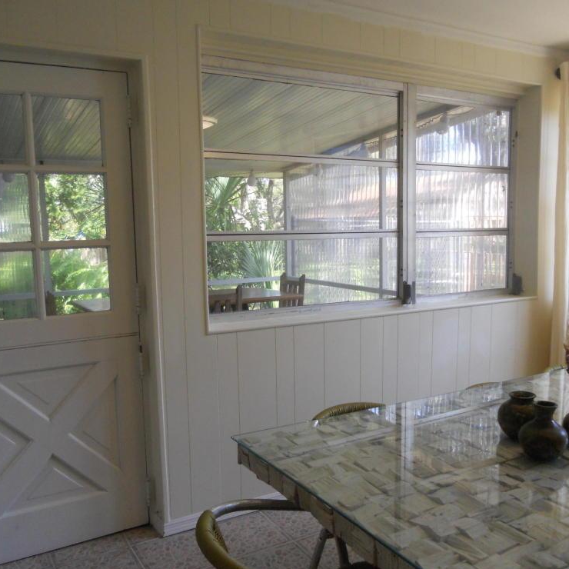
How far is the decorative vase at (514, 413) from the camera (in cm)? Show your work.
Opposite edges: (531, 392), (503, 433)
Real size: about 14.8 cm
Size in the image = sqrt((531 - 503)^2 + (433 - 392)^2) = 50 px
Focal length: about 610 px
Depth = focal length * real size / size in the image = 610 * 14.8 / 50 = 180.6 cm
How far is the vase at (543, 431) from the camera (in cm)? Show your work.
Opposite edges: (543, 400), (543, 463)
Real size: about 17.1 cm
Size in the image = 463 - 400 = 63 px
Depth = focal length * real size / size in the image = 610 * 17.1 / 63 = 165.6 cm
